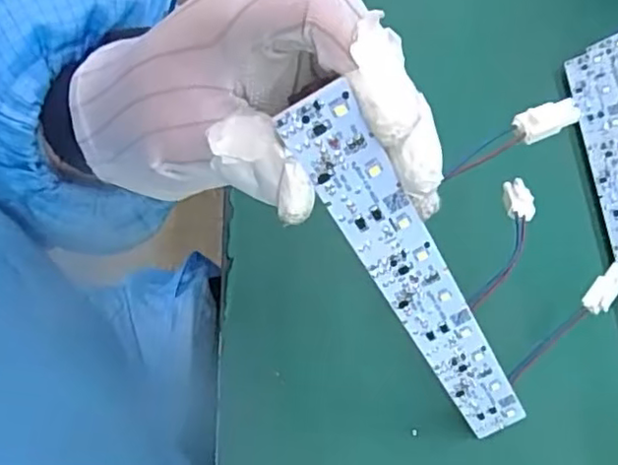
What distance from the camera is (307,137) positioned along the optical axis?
7.10 inches

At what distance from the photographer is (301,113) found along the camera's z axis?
175 millimetres

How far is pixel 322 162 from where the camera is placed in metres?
0.187

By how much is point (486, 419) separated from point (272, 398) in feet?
0.321

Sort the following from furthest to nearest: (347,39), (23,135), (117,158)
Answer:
(23,135), (117,158), (347,39)

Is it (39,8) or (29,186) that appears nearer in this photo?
(39,8)

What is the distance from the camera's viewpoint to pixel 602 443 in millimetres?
296

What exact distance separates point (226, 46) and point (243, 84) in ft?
0.043

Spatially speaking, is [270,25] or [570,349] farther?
[570,349]

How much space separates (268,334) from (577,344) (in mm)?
154

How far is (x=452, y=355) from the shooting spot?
25.3cm

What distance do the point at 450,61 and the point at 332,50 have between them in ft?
1.694

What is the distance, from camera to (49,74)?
24.9 cm

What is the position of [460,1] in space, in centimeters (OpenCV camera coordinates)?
(14.1, -21.5, 59.5)

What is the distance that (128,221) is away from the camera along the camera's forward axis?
29.5 centimetres

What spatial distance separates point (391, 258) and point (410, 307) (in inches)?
1.03

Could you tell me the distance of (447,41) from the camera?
641 millimetres

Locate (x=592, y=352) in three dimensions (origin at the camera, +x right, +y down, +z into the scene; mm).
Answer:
(141, 60, 318)

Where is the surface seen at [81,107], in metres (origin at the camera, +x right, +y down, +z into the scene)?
(-0.079, -0.043, 0.221)

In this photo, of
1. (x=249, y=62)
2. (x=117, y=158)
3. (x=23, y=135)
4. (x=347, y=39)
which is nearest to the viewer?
(x=347, y=39)

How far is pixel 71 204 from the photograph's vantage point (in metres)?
0.275

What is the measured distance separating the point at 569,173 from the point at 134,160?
1.095ft
